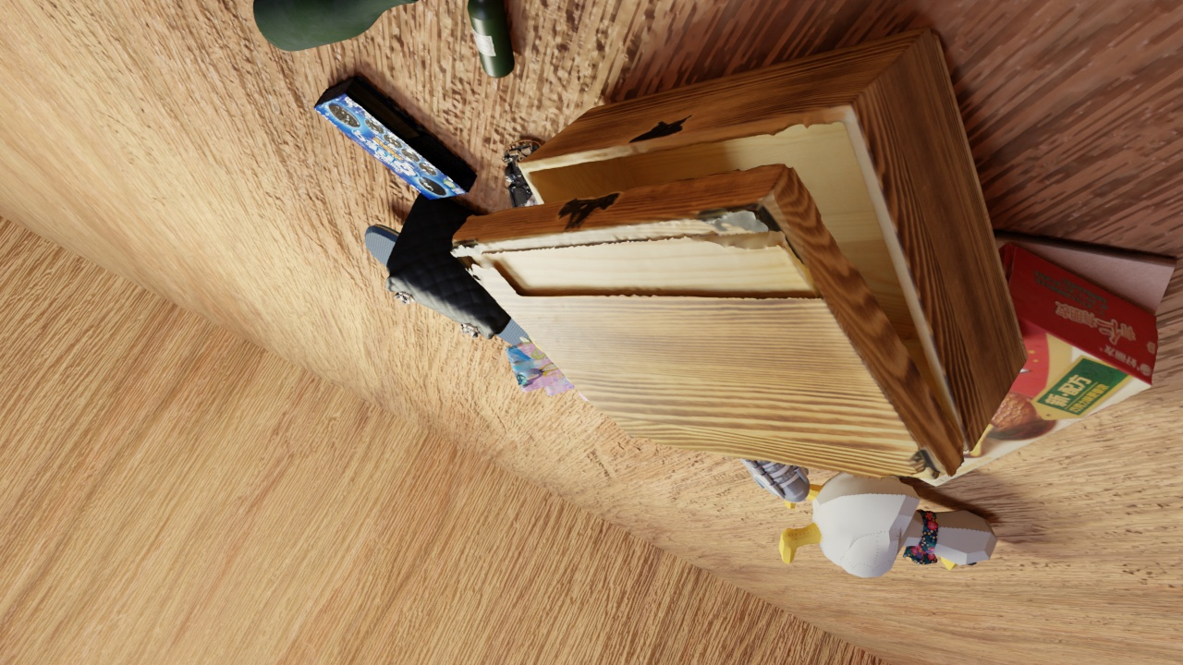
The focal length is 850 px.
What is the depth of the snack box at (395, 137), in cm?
82.8
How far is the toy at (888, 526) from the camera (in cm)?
107.9
